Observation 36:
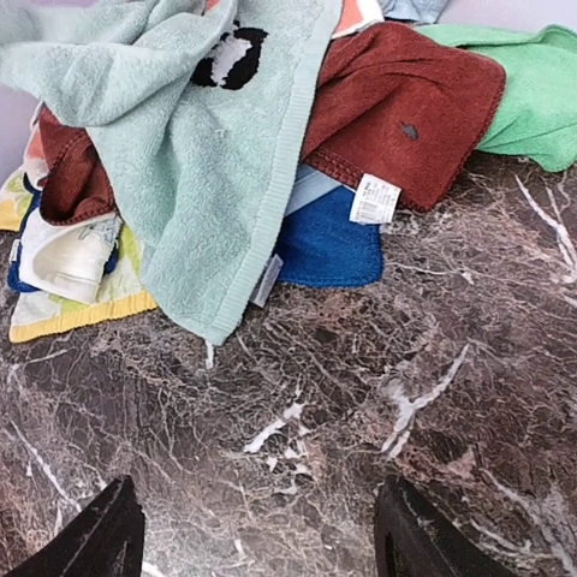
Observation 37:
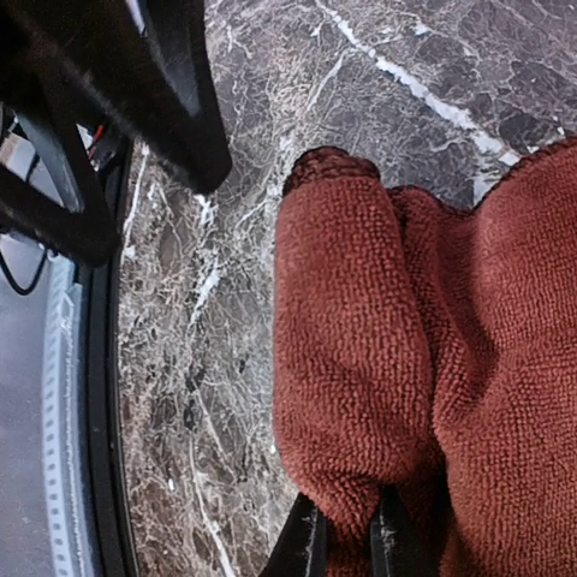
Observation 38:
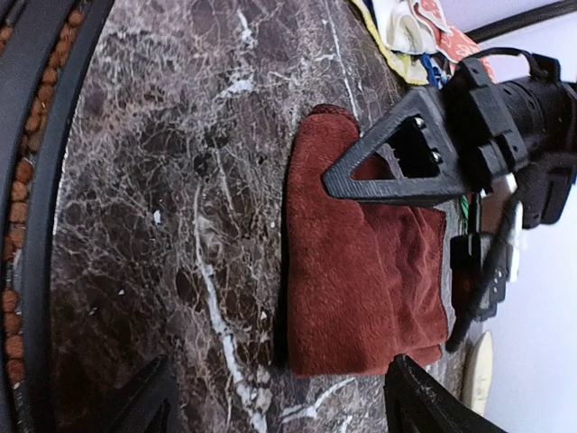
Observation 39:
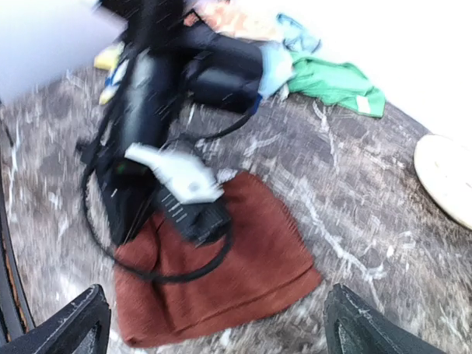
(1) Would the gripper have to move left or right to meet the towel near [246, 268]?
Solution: right
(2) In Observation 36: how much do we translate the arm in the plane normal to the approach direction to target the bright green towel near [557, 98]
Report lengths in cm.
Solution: 20.2 cm to the right; 11.5 cm up
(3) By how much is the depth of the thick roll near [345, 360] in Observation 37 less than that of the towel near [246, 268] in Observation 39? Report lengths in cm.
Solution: 16.8 cm
